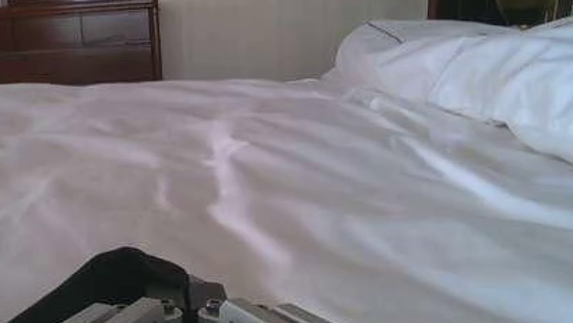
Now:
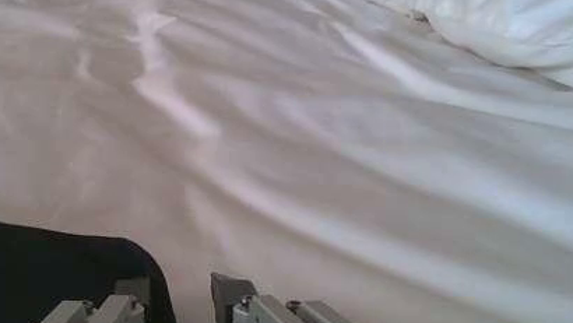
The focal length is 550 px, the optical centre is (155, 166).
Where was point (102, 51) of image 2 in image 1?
[180, 177]
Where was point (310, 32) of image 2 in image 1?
[382, 150]
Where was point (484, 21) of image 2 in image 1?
[566, 130]
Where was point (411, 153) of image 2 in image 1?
[490, 276]
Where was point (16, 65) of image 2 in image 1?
[100, 195]
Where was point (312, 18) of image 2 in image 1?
[383, 135]
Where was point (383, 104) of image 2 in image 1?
[458, 224]
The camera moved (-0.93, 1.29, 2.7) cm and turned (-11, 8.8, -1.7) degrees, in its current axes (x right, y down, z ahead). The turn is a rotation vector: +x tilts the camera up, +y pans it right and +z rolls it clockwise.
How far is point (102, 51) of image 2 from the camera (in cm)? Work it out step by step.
Match in image 1: (180, 177)
Lens distortion: small
Corrected for the turn = (180, 177) rotated by (11, -8.8, 1.7) degrees = (96, 70)
Disparity in y = 70 - 51 = 19 px
Pixels from centre = 70 - 166 = -96 px
Depth = (focal length * move down - pixels from centre * move ahead) / disparity = (550 * 1.29 - (-96) * 2.7) / 19 = (709.5 - (-259.2)) / 19 = 968.7 / 19 = 51.0 cm
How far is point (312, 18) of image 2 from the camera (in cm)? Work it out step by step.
Match in image 1: (383, 135)
Lens distortion: small
Corrected for the turn = (383, 135) rotated by (11, -8.8, 1.7) degrees = (296, 36)
Disparity in y = 36 - 18 = 18 px
Pixels from centre = 36 - 166 = -130 px
Depth = (focal length * move down - pixels from centre * move ahead) / disparity = (550 * 1.29 - (-130) * 2.7) / 18 = (709.5 - (-351)) / 18 = 1060.5 / 18 = 58.9 cm
